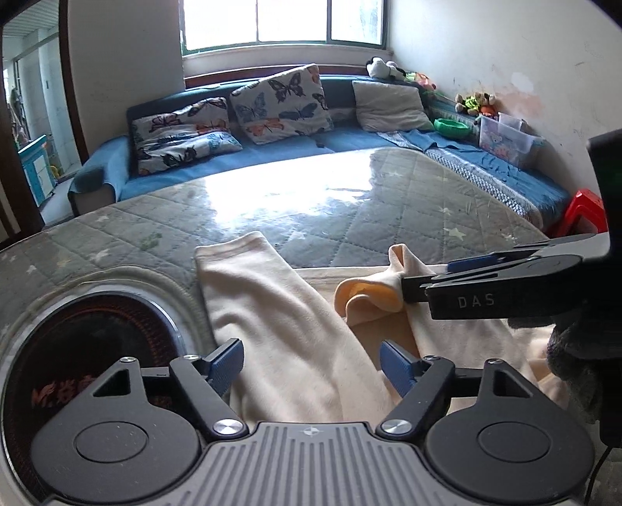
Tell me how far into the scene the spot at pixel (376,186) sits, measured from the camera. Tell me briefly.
Estimated at 39.9 cm.

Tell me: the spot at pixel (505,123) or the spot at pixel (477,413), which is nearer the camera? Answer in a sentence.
The spot at pixel (477,413) is nearer the lens.

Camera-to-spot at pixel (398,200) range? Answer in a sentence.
That's 36.9 cm.

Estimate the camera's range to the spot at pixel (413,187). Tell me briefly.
Roughly 40.2 cm.

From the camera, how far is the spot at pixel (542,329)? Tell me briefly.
Looks like 19.7 cm.

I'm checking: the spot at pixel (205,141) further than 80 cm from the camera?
yes

